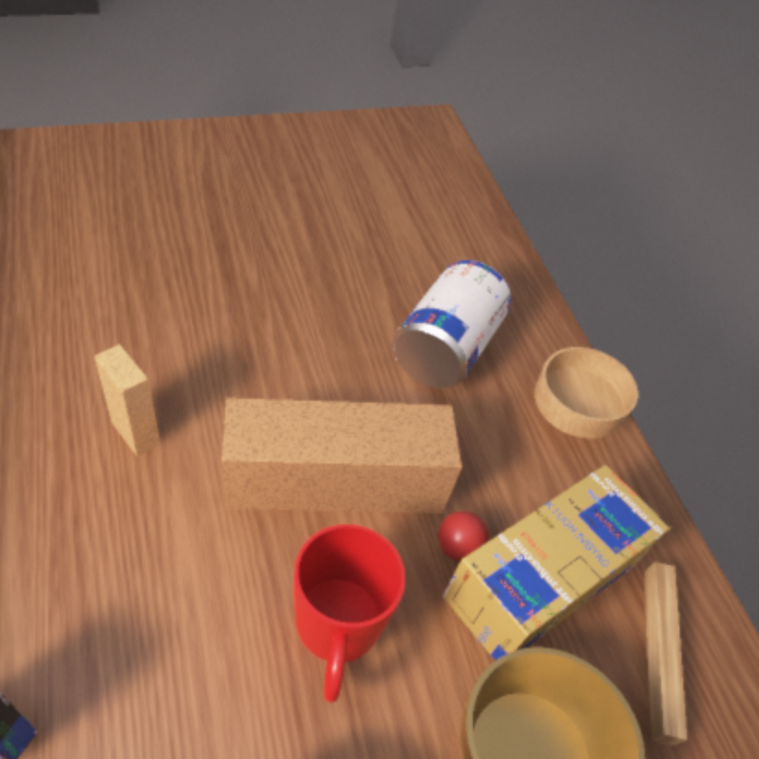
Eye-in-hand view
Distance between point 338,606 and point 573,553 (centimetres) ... 17.5
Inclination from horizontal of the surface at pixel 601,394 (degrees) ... 0
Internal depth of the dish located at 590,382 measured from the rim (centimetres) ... 2.6
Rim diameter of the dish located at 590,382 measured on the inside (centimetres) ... 8.2
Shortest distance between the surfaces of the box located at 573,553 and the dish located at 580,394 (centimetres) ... 7.5
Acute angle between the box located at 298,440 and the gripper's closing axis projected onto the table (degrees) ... 2
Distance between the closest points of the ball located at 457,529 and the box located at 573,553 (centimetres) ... 0.6
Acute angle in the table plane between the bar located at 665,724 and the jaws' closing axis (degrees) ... 78
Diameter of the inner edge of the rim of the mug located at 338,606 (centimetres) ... 6.8
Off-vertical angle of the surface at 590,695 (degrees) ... 10
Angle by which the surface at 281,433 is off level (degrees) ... 0
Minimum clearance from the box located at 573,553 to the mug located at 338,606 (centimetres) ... 4.8
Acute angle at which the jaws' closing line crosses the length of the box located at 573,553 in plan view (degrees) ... 36
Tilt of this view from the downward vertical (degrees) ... 41
